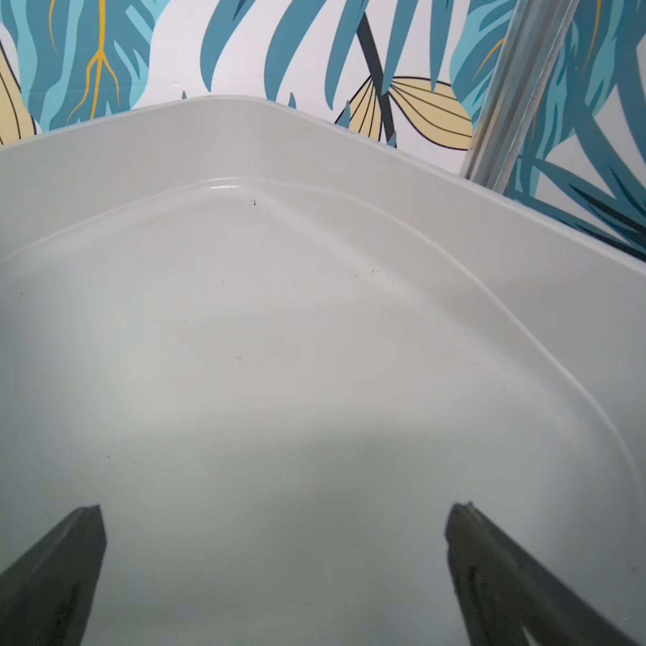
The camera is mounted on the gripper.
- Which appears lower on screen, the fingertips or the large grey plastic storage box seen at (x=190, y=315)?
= the fingertips
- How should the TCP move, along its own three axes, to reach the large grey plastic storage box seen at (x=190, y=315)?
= left: 67 mm; down: 38 mm; forward: 194 mm
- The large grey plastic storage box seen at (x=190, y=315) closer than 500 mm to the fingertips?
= yep
